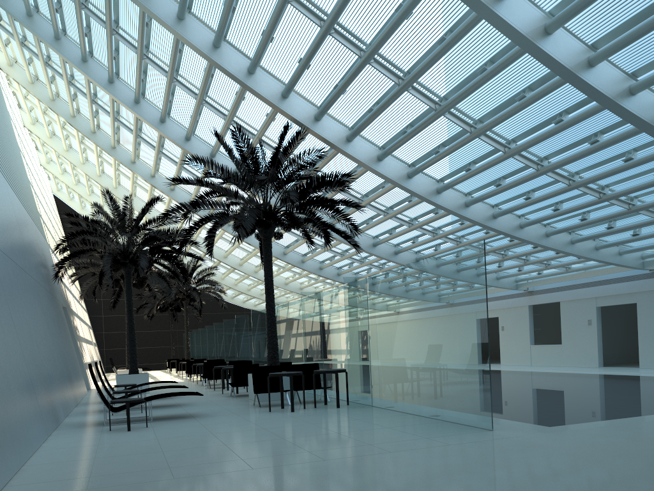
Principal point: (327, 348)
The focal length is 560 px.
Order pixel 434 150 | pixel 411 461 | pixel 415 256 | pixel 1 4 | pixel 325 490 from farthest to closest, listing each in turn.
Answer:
pixel 415 256 → pixel 1 4 → pixel 434 150 → pixel 411 461 → pixel 325 490

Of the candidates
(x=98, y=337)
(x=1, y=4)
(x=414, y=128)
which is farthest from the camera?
(x=98, y=337)

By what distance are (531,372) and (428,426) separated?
44.0ft

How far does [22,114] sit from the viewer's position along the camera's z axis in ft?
91.9

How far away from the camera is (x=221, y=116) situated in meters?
16.4

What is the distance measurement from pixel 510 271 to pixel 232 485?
2037cm

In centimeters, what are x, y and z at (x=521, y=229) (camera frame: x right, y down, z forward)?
(566, -347, 1619)

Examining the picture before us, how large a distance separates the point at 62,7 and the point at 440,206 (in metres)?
12.6

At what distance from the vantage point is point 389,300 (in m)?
10.5

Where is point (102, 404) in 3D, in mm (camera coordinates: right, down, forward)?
(-5969, 1465, 14806)

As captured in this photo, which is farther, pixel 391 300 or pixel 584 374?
pixel 584 374

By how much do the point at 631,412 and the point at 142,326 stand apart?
3796 cm

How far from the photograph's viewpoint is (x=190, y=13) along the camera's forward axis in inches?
517

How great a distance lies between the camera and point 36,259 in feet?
50.4

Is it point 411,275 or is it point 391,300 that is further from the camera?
point 391,300

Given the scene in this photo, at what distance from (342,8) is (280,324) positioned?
8.59m

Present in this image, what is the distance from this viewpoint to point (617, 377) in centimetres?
1633

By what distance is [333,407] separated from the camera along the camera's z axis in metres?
11.5

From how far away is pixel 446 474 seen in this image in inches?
210

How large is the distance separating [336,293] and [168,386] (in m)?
4.70

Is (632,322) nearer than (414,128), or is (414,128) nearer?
(414,128)

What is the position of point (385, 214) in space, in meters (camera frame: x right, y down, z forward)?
(1.91, -4.39, 18.16)

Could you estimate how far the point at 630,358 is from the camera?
22700 millimetres
